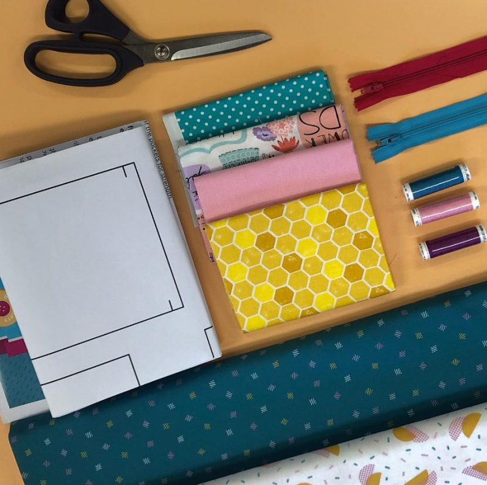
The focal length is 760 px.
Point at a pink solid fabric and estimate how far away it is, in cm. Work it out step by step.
Position in the image: (277, 180)
Opposite edges: (199, 200), (357, 160)
Span in pixels = sqrt((357 - 199)^2 + (200 - 160)^2) = 163 px
Physical span: about 12.8 cm
Distance from the camera = focal length * physical span / span in pixels = 760 * 12.8 / 163 = 59.7 cm
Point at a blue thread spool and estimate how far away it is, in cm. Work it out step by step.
Position in the image: (436, 182)
Opposite edges: (404, 194), (469, 170)
Span in pixels = sqrt((469 - 404)^2 + (194 - 170)^2) = 69 px
Physical span: about 5.5 cm
Distance from the camera = focal length * physical span / span in pixels = 760 * 5.5 / 69 = 60.6 cm
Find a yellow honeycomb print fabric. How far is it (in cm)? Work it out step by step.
Position in the image: (301, 256)
Opposite edges: (223, 275), (380, 240)
Span in pixels = sqrt((380 - 223)^2 + (275 - 240)^2) = 161 px
Physical span: about 12.8 cm
Distance from the camera = focal length * physical span / span in pixels = 760 * 12.8 / 161 = 60.4 cm
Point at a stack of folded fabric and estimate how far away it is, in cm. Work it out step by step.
Position in the image: (287, 216)
Opposite edges: (224, 105), (331, 307)
Span in pixels = sqrt((331 - 224)^2 + (307 - 105)^2) = 229 px
Physical span: about 18.1 cm
Distance from the camera = focal length * physical span / span in pixels = 760 * 18.1 / 229 = 60.1 cm
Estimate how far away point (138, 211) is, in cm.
60.8
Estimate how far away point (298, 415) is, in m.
0.61
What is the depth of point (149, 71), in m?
0.61
